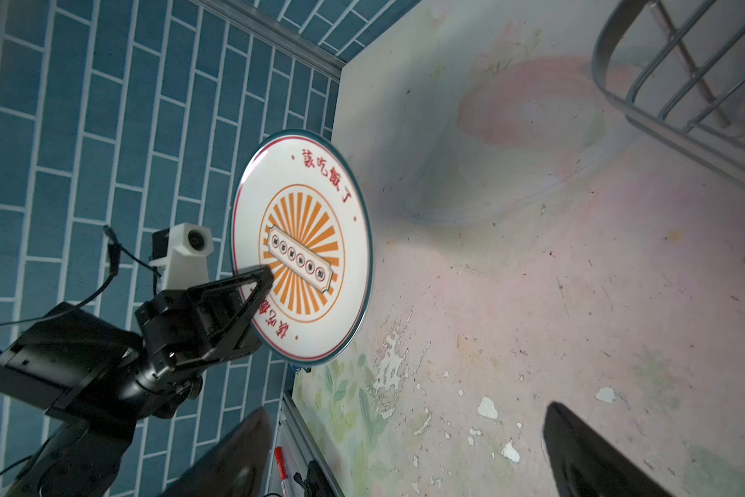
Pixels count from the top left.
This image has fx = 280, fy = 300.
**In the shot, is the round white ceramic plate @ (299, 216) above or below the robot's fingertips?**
In the shot, the round white ceramic plate @ (299, 216) is above the robot's fingertips.

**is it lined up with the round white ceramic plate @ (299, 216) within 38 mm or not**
Nope

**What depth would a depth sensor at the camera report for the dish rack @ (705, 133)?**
Approximately 169 mm.

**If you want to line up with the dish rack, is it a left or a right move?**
I'd say right.

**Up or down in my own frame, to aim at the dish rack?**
Nudge it up.

